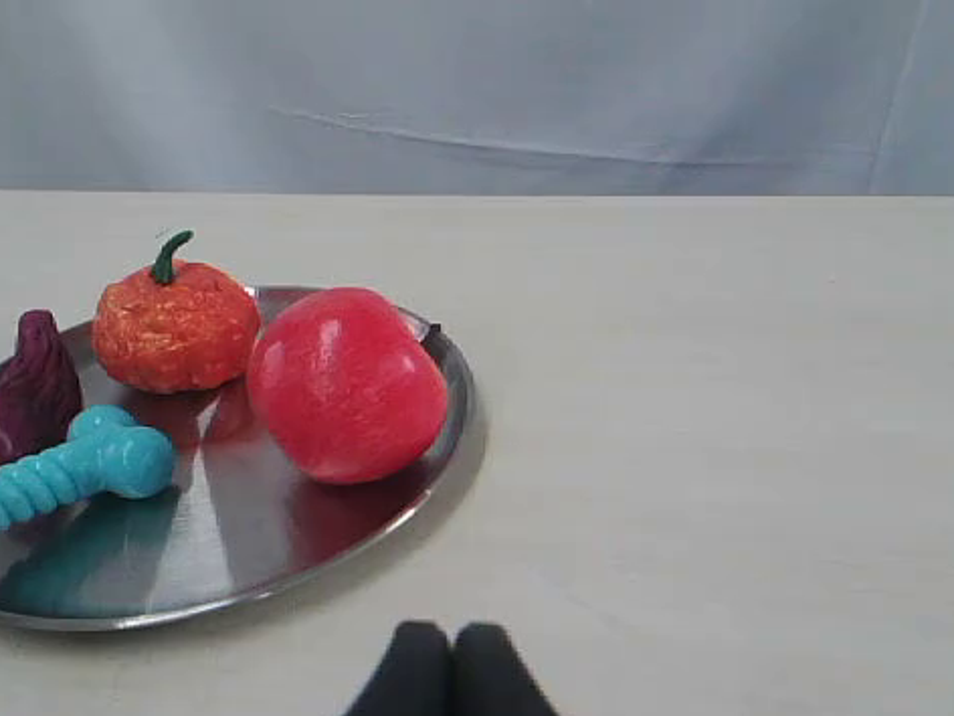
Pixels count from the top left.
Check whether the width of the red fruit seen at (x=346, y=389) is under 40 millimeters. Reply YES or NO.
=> NO
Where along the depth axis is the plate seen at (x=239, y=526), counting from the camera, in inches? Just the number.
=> 16
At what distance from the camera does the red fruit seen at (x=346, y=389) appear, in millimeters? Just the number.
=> 385
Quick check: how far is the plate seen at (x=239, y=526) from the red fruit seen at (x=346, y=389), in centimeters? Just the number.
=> 8
